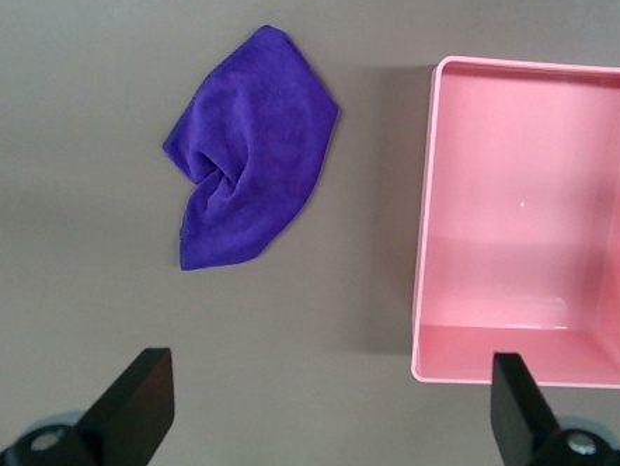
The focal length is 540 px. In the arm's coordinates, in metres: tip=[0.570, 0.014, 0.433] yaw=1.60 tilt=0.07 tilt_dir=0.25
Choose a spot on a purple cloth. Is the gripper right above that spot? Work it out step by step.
Purple cloth: pixel (250, 138)
Going straight down, the gripper lands at: (354, 148)
Offset right in the image ≈ -0.108 m
Offset up in the image ≈ 0.015 m
Image right, in the arm's axes = (cos(yaw), sin(yaw)) = (cos(1.60), sin(1.60)) = (-0.029, 1.000)
Image up, in the arm's axes = (-sin(yaw), cos(yaw)) = (-1.000, -0.029)
Move = offset right · image right + offset up · image up = -0.108 · (-0.029, 1.000) + 0.015 · (-1.000, -0.029) = (-0.012, -0.108) m
Goal = tip + move = (0.570, 0.014) + (-0.012, -0.108) = (0.558, -0.094) m
Length of the move = √((-0.012)² + (-0.108)²) = 0.109 m
Lined up (within 0.02 m)? 0.109 ≥ 0.02, so no
